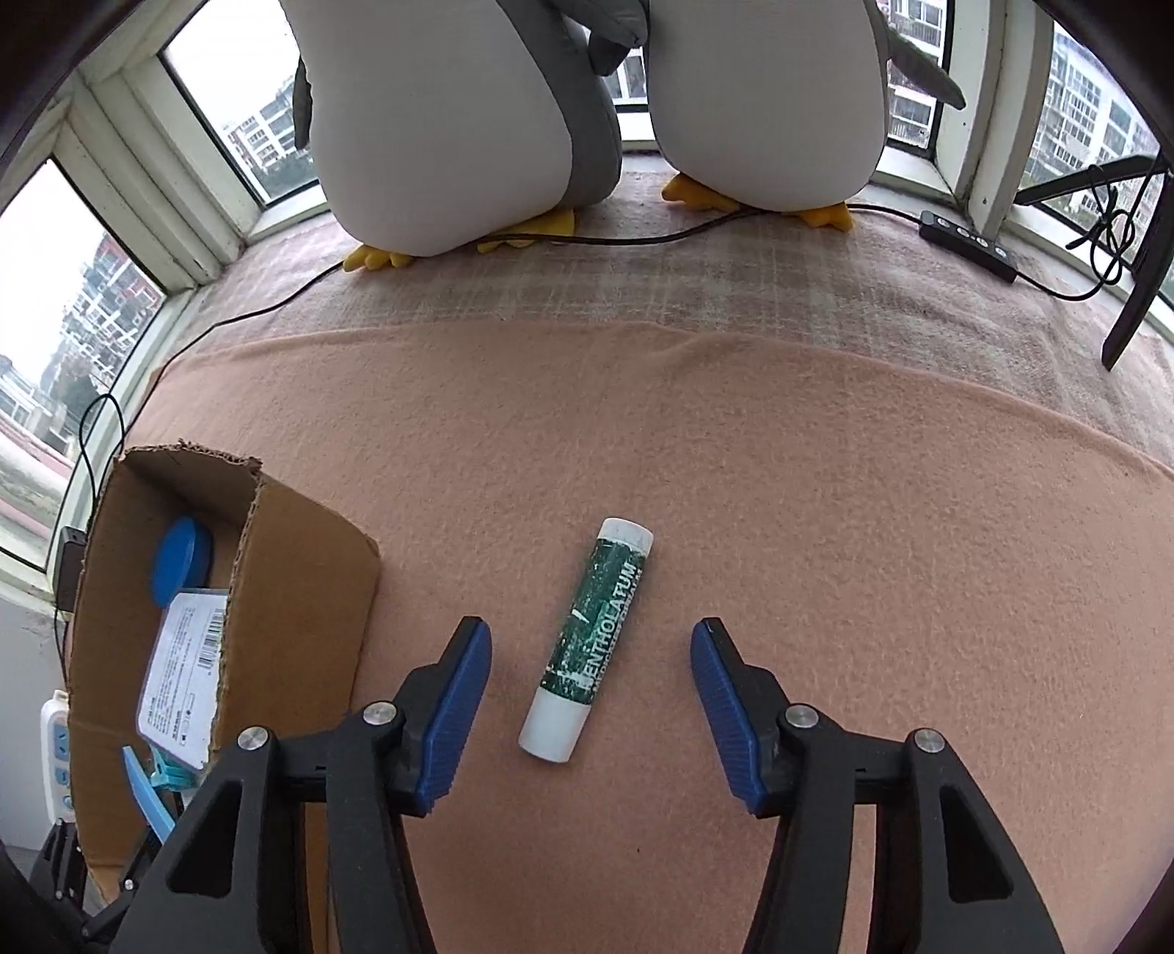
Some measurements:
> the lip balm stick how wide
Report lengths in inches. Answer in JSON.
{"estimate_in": 0.6}
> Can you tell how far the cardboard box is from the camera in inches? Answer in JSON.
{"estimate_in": 4.2}
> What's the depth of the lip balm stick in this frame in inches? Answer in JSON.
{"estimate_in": 4.7}
